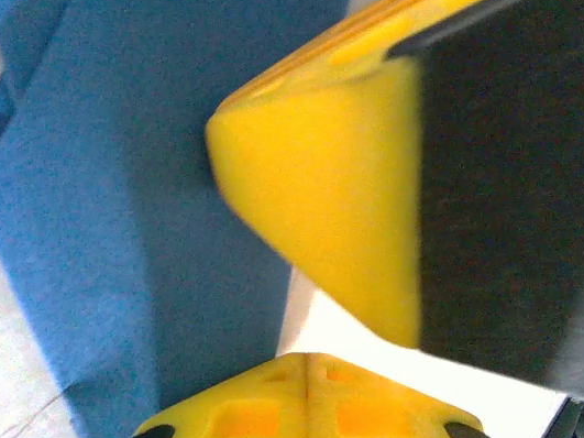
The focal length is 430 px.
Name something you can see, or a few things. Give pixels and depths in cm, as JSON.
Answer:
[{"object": "blue paper", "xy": [122, 168], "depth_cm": 6.2}]

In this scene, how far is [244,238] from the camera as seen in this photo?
80 millimetres

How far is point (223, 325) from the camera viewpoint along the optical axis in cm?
8.2

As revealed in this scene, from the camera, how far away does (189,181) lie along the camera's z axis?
69 millimetres

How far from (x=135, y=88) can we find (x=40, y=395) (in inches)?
1.81

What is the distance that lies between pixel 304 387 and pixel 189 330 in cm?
2.2

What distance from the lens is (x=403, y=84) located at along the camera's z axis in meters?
0.036

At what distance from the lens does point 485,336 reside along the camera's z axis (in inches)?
1.78

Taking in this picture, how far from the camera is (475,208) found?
38 millimetres

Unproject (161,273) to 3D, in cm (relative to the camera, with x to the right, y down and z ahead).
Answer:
(-2.1, 0.9, 7.1)

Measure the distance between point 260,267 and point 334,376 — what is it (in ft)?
0.081

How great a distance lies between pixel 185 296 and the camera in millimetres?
75

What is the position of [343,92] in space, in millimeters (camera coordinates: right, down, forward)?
(5, -11, 39)

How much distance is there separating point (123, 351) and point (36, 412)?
0.045ft

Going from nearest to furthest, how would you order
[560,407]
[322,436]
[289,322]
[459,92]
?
[459,92], [322,436], [289,322], [560,407]

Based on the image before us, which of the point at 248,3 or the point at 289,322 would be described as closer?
the point at 248,3

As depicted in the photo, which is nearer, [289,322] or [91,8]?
[91,8]

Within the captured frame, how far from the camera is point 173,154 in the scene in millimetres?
66
